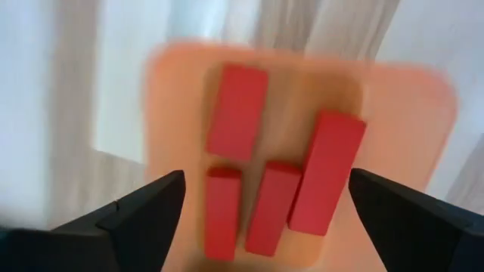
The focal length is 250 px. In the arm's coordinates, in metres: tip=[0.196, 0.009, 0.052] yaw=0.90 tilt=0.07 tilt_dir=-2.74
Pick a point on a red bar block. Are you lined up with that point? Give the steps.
Red bar block: pixel (281, 178)
Spot straight below the gripper: (265, 137)
Offset right in the image ≈ 0.011 m
Offset up in the image ≈ -0.024 m
Image right, in the arm's axes = (cos(yaw), sin(yaw)) = (cos(0.90), sin(0.90)) = (0.622, 0.783)
Image up, in the arm's axes = (-sin(yaw), cos(yaw)) = (-0.783, 0.622)
Move = offset right × image right + offset up × image up = 0.011 × (0.622, 0.783) + (-0.024) × (-0.783, 0.622) = (0.026, -0.006) m
New position = tip + move = (0.196, 0.009) + (0.026, -0.006) = (0.222, 0.003) m
Length of the move = √(0.026² + (-0.006)²) = 0.027 m
Lined up (within 0.02 m)? 0.027 ≥ 0.02, so no
